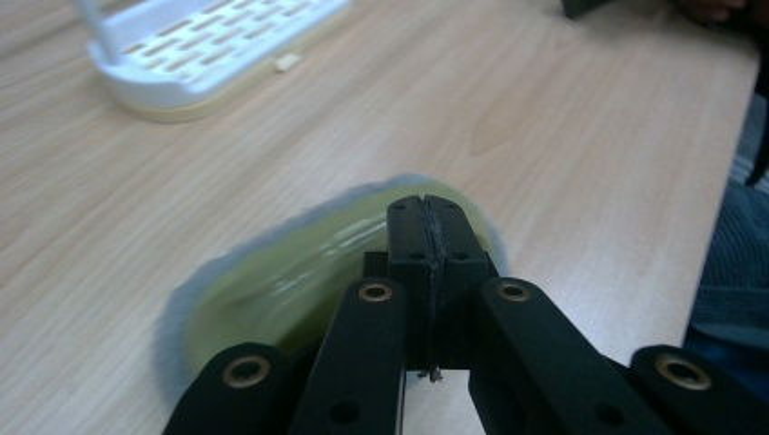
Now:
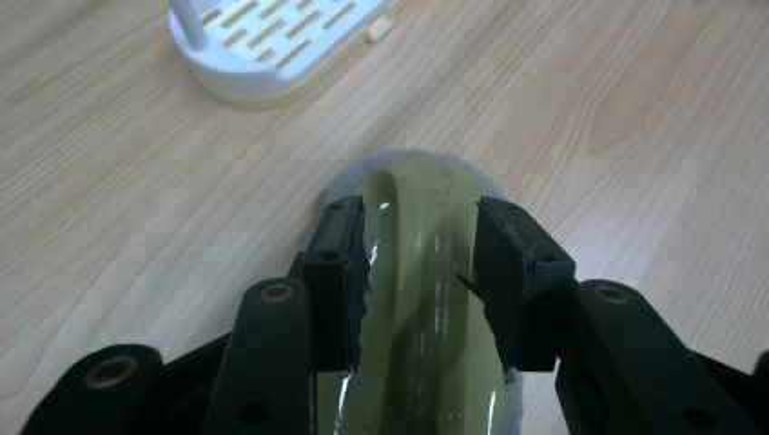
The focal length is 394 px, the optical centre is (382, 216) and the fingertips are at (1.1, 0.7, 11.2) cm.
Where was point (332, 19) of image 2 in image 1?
[243, 50]
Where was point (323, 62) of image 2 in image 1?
[233, 83]
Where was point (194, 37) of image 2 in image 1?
[112, 56]
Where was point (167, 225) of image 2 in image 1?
[68, 217]
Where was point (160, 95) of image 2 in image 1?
[80, 112]
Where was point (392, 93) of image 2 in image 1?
[296, 110]
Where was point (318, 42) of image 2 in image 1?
[227, 66]
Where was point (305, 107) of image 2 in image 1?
[215, 122]
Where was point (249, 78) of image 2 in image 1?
[159, 88]
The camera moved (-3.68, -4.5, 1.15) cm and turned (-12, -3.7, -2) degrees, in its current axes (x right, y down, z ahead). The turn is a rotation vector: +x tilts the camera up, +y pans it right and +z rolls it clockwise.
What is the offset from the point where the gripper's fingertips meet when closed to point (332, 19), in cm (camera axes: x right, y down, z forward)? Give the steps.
Same point in image 1: (243, 50)
Lens distortion: small
With the camera's turn undone = (243, 50) rotated by (12, 3.7, 2) degrees = (264, -58)
Disparity in y = -58 − 19 = -77 px
Pixels from centre = -58 − 216 = -274 px
Depth = (focal length × move down − pixels from centre × move ahead) ÷ disparity = (394 × (-4.5) − (-274) × 1.15) ÷ (-77) = (-1773 − (-315.1)) ÷ (-77) = -1457.9 ÷ (-77) = 18.9 cm
Right of the camera = (x − centre x) × depth ÷ focal length = (332 − 382) × 18.9 ÷ 394 = -2.4 cm
Down from the camera = (y − centre y) × depth ÷ focal length = (19 − 216) × 18.9 ÷ 394 = -9.4 cm
Offset = (right, down, depth) − fingertips = (-2.4, -9.4, 18.9) − (1.1, 0.7, 11.2) = (-3.5, -10.1, 7.7) cm
Would closing now pinch that exact spot? no
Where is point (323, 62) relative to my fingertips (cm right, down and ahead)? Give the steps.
Same point in image 1: (233, 83)
Lens distortion: small
With the camera's turn undone = (233, 83) rotated by (12, 3.7, 2) degrees = (255, -18)
Disparity in y = -18 − 62 = -80 px
Pixels from centre = -18 − 216 = -234 px
Depth = (focal length × move down − pixels from centre × move ahead) ÷ disparity = (394 × (-4.5) − (-234) × 1.15) ÷ (-80) = (-1773 − (-269.1)) ÷ (-80) = -1503.9 ÷ (-80) = 18.8 cm
Right of the camera = (x − centre x) × depth ÷ focal length = (323 − 382) × 18.8 ÷ 394 = -2.8 cm
Down from the camera = (y − centre y) × depth ÷ focal length = (62 − 216) × 18.8 ÷ 394 = -7.3 cm
Offset = (right, down, depth) − fingertips = (-2.8, -7.3, 18.8) − (1.1, 0.7, 11.2) = (-3.9, -8.0, 7.6) cm
Would closing now pinch that exact spot? no
